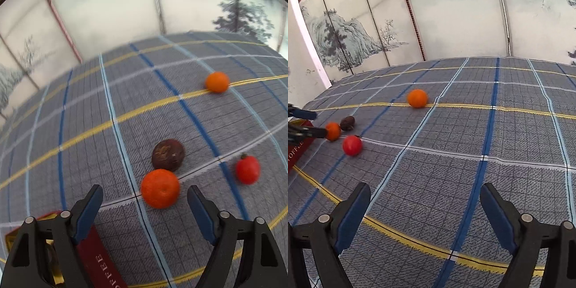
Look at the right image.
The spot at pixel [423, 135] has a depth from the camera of 0.230 m.
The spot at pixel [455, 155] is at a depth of 0.189 m.
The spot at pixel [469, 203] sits 0.140 m from the camera.
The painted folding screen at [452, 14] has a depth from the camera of 0.625 m.
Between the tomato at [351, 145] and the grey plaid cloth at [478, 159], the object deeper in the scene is the tomato.
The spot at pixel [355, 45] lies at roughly 1.150 m from the camera.
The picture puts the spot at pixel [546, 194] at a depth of 0.124 m.
